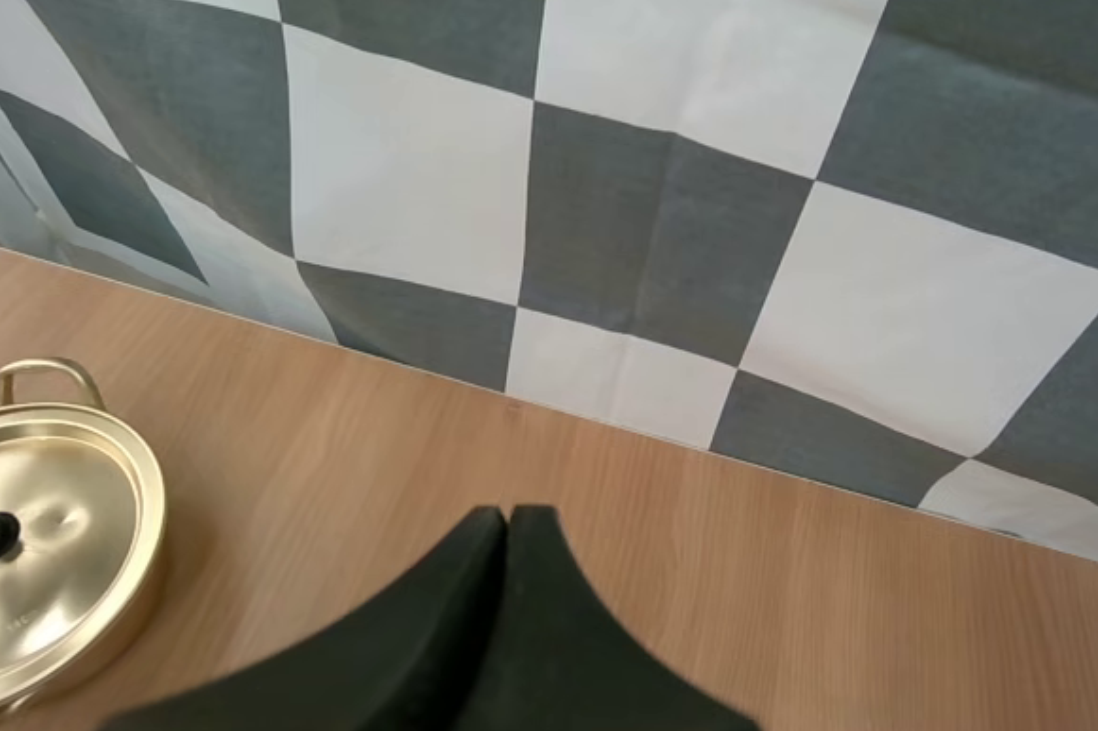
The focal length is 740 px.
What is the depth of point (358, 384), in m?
0.55
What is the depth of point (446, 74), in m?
0.40
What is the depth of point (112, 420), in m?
0.44
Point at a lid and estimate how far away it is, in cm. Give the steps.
Pixel: (72, 476)
Edge pixels: (75, 365), (75, 660)
Apparent size = 660 − 365 = 295 px
Physical size ≈ 16.8 cm
Depth = focal length × physical size / apparent size = 740 × 16.8 / 295 = 42.1 cm
